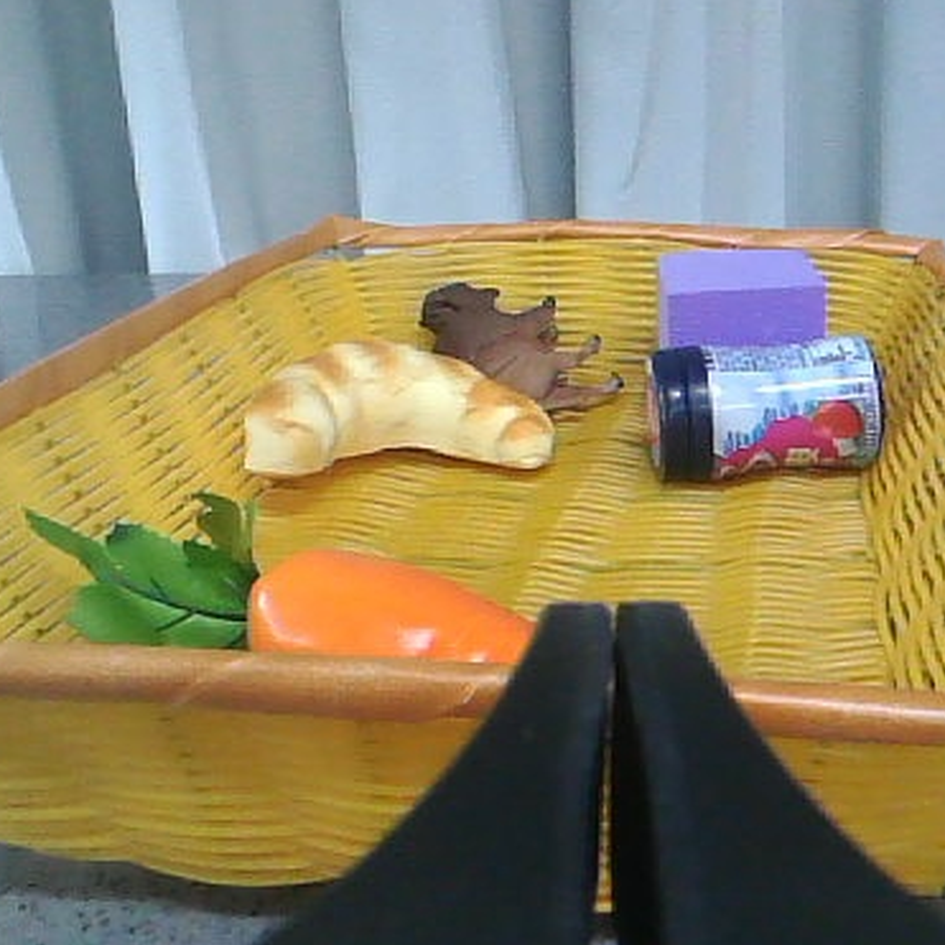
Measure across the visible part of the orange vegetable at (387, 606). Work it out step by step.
True size ≈ 6.3 cm
Edges: (250, 598), (517, 614)
Size in pixels = √((517 − 250)² + (614 − 598)²) = 267 px
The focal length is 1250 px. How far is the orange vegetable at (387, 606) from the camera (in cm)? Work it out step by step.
Depth = focal length × true size / size in pixels = 1250 × 6.3 / 267 = 29.5 cm
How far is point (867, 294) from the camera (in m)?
0.536
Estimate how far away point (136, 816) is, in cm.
23.6
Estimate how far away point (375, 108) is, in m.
0.705
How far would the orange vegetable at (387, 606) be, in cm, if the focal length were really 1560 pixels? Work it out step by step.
Depth = focal length × true size / size in pixels = 1560 × 6.3 / 267 = 36.8 cm
